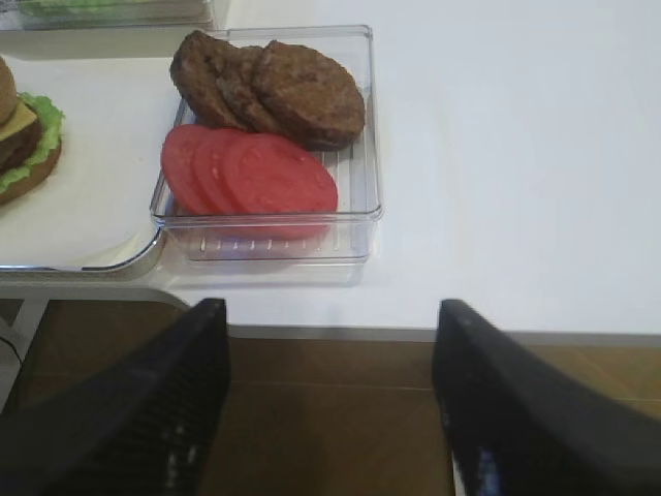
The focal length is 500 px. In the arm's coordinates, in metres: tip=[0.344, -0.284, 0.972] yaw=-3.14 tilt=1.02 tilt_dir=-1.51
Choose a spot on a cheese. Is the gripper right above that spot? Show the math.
Cheese: pixel (24, 116)
Spot straight below the gripper: (360, 474)
Offset right in the image ≈ -0.221 m
Offset up in the image ≈ 0.218 m
Image right, in the arm's axes = (cos(yaw), sin(yaw)) = (cos(-3.14), sin(-3.14)) = (-1.000, -0.002)
Image up, in the arm's axes = (-sin(yaw), cos(yaw)) = (0.002, -1.000)
Move = offset right × image right + offset up × image up = -0.221 × (-1.000, -0.002) + 0.218 × (0.002, -1.000) = (0.221, -0.218) m
Goal = tip + move = (0.344, -0.284) + (0.221, -0.218) = (0.565, -0.502) m
Length of the move = √(0.221² + (-0.218)²) = 0.310 m
Lined up (within 0.02 m)? 0.310 ≥ 0.02, so no
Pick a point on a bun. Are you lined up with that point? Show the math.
Bun: pixel (42, 169)
Spot straight below the gripper: (360, 474)
Offset right in the image ≈ -0.217 m
Offset up in the image ≈ 0.196 m
Image right, in the arm's axes = (cos(yaw), sin(yaw)) = (cos(-3.14), sin(-3.14)) = (-1.000, -0.002)
Image up, in the arm's axes = (-sin(yaw), cos(yaw)) = (0.002, -1.000)
Move = offset right × image right + offset up × image up = -0.217 × (-1.000, -0.002) + 0.196 × (0.002, -1.000) = (0.217, -0.196) m
Goal = tip + move = (0.344, -0.284) + (0.217, -0.196) = (0.561, -0.480) m
Length of the move = √(0.217² + (-0.196)²) = 0.292 m
Lined up (within 0.02 m)? 0.292 ≥ 0.02, so no
